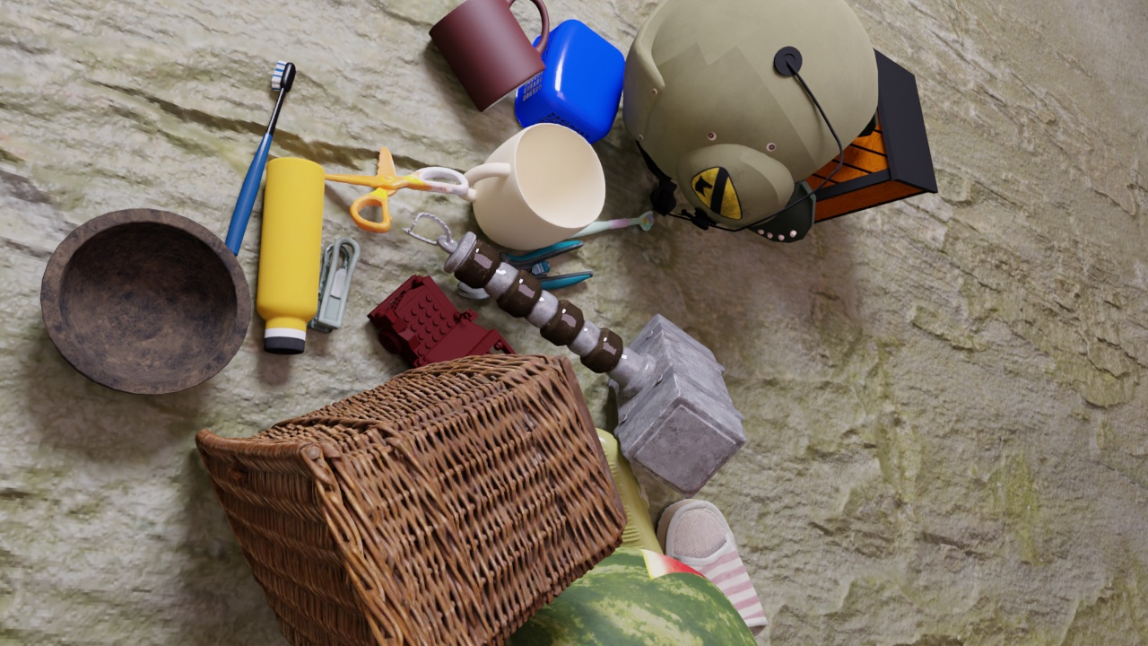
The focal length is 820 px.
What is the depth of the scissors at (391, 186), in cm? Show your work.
Edge pixels: (354, 223), (463, 175)
Real size parallel to the image plane ≈ 9.5 cm
Size in the image = sqrt((463 - 354)^2 + (223 - 175)^2) = 119 px
Depth = focal length * real size / size in the image = 820 * 9.5 / 119 = 65.5 cm
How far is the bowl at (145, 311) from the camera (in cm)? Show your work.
Edge pixels: (40, 301), (250, 301)
Real size parallel to the image plane ≈ 14.0 cm
Size in the image = 250 - 40 = 210 px
Depth = focal length * real size / size in the image = 820 * 14.0 / 210 = 54.7 cm
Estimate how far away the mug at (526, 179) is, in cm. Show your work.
Edge pixels: (464, 176), (604, 176)
Real size parallel to the image plane ≈ 12.2 cm
Size in the image = 604 - 464 = 140 px
Depth = focal length * real size / size in the image = 820 * 12.2 / 140 = 71.5 cm
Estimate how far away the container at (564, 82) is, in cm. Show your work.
Edge pixels: (578, 20), (553, 123)
Real size parallel to the image plane ≈ 10.5 cm
Size in the image = sqrt((578 - 553)^2 + (123 - 20)^2) = 106 px
Depth = focal length * real size / size in the image = 820 * 10.5 / 106 = 81.2 cm
